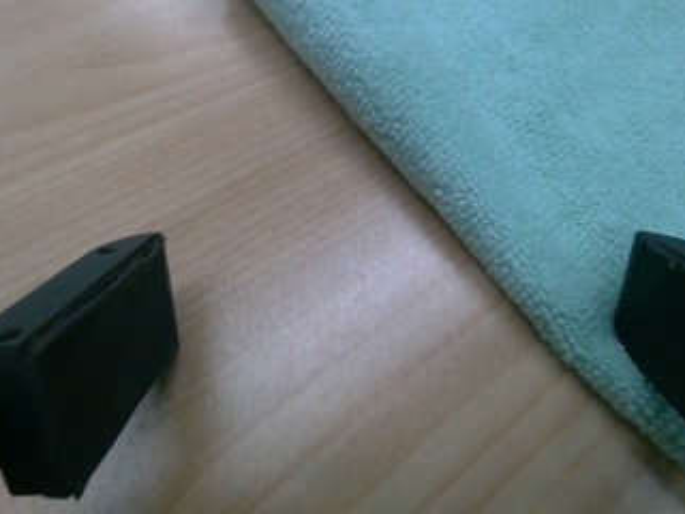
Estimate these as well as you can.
How far apart, point to point, are the cloth seen at (x=598, y=138) and the surface at (x=542, y=238)?
=> 3.3cm
How far apart, point to point, are the surface at (x=75, y=350) and the surface at (x=208, y=176)?
=> 6.0cm
How far apart, point to point, are the surface at (x=561, y=249) and the surface at (x=264, y=225)?
=> 6.5cm
How far apart, point to point, are the surface at (x=46, y=133) and the surface at (x=570, y=444)?
=> 14.1cm
Depth order question: does the surface at (x=561, y=249) come after the surface at (x=75, y=350) going away from the camera? Answer yes or no.
=> yes
Quick one: depth of the cloth seen at (x=598, y=138)?
=> 10.6cm
How far off is the surface at (x=264, y=225) from whoever took this picture?
=> 10.9cm
The surface at (x=542, y=238) vs the surface at (x=208, y=176): is the first one nearer the camera? Answer yes or no.
=> yes
